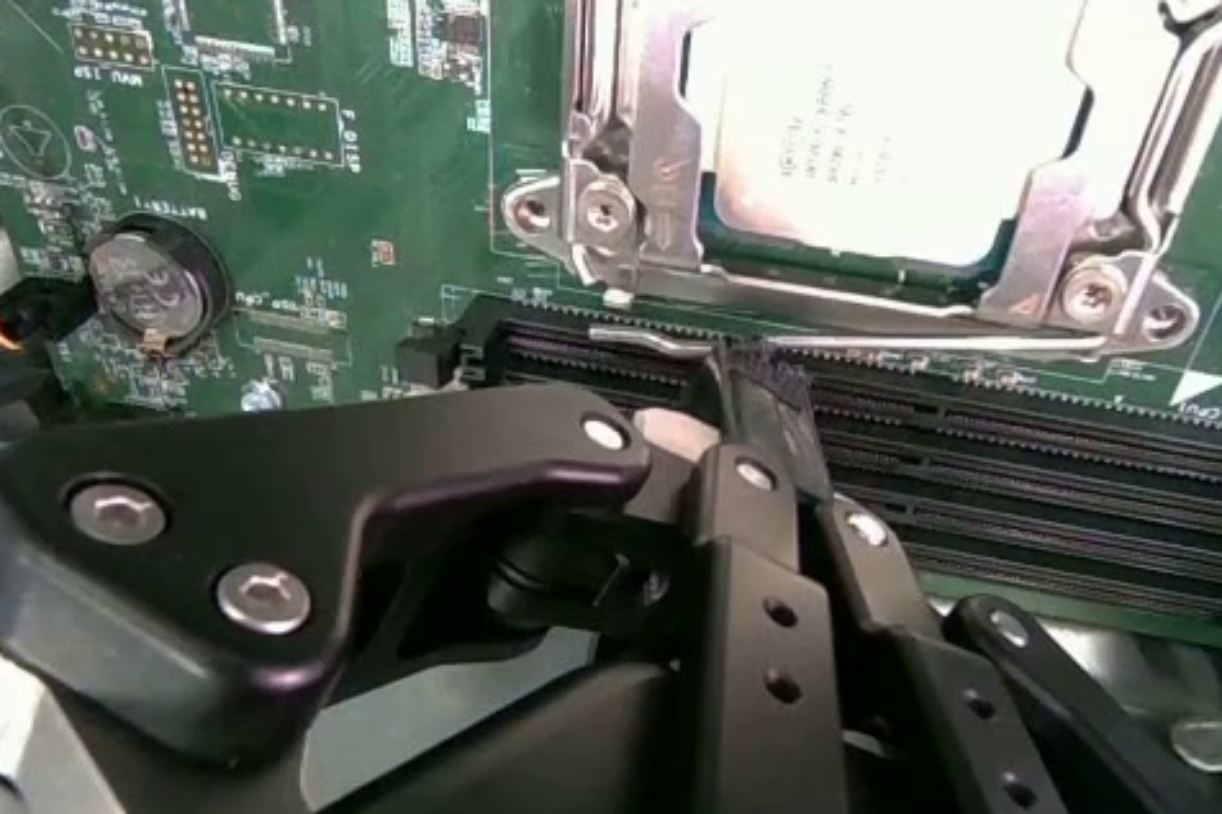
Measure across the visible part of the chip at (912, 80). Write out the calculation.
Physical span ≈ 4.4 cm
Edge pixels: (725, 57), (1079, 102)
Apparent span = √((1079 − 725)² + (102 − 57)²) = 357 px
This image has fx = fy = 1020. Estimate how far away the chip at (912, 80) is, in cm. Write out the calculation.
Depth = focal length × physical span / apparent span = 1020 × 4.4 / 357 = 12.6 cm
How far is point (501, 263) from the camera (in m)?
0.162
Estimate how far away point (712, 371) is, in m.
0.151
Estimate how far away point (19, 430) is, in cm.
19.2
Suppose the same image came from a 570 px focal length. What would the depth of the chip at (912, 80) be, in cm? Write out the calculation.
Depth = focal length × physical span / apparent span = 570 × 4.4 / 357 = 7.0 cm
